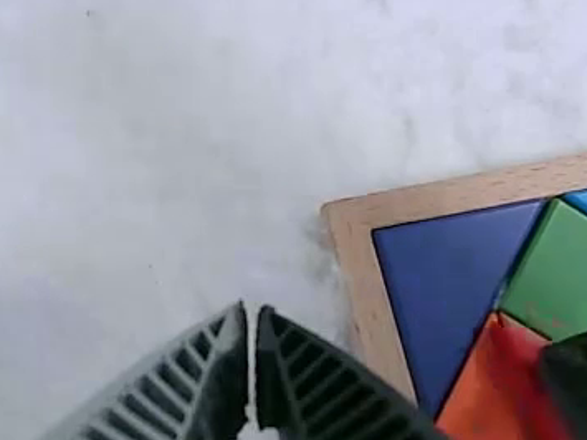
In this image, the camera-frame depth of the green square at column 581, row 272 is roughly 18.8 centimeters.
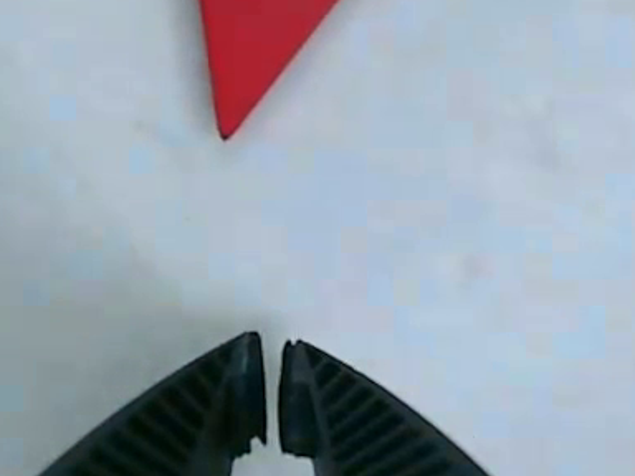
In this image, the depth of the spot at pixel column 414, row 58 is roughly 12.2 centimeters.
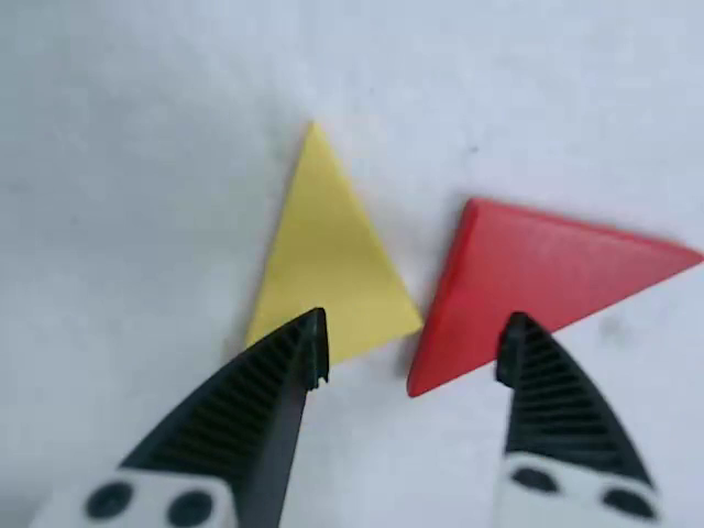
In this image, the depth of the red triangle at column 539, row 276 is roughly 13.7 centimeters.
